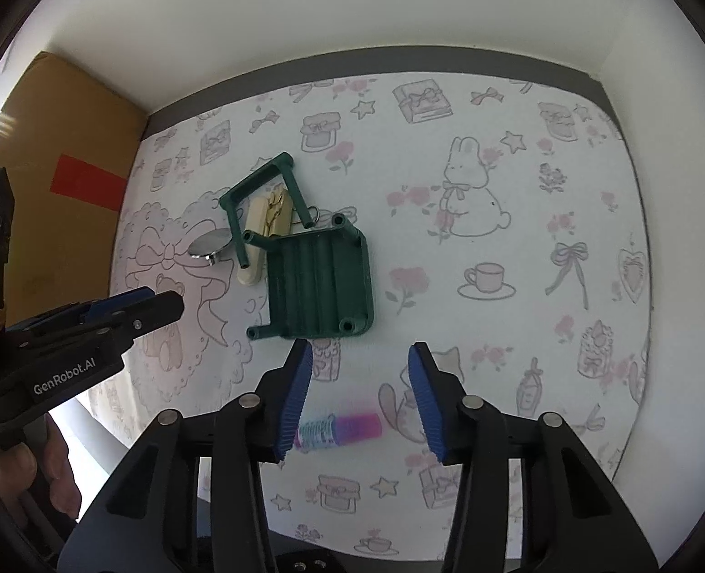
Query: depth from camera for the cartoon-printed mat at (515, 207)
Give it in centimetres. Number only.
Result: 14.6
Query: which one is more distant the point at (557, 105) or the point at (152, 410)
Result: point at (152, 410)
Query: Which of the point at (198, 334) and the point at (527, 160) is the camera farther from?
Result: point at (198, 334)
